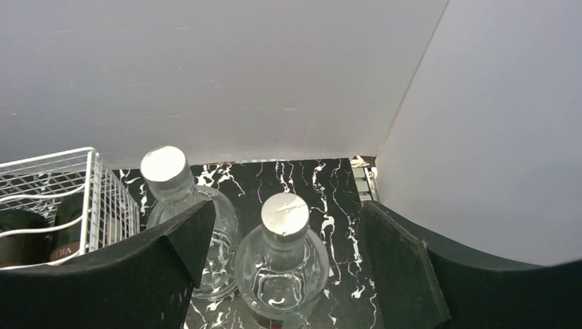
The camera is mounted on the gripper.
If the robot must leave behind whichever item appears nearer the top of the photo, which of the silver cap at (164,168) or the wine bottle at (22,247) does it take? the wine bottle
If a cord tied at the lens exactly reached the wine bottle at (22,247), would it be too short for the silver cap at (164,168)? no
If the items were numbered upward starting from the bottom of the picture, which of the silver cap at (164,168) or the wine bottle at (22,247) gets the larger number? the silver cap
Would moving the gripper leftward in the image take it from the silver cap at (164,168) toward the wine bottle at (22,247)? yes
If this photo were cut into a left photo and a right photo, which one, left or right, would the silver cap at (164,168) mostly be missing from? right
